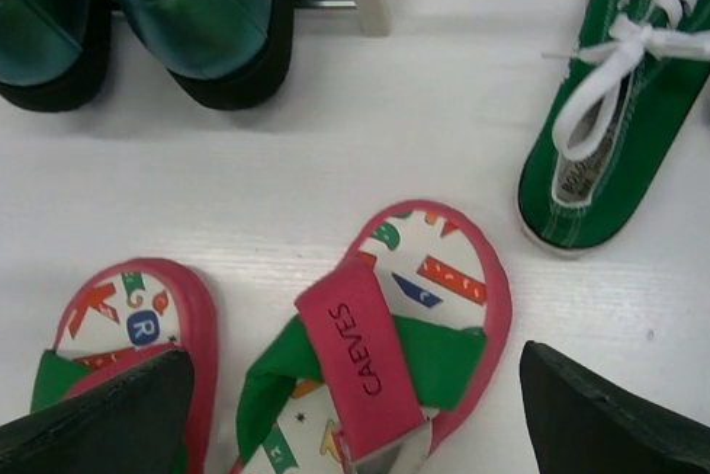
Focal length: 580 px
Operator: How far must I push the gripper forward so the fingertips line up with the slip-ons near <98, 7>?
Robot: ~280 mm
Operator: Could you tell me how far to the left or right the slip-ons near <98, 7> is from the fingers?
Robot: 166 mm left
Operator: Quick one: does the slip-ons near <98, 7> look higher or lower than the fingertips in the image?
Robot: higher
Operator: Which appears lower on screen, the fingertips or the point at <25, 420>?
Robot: the point at <25, 420>
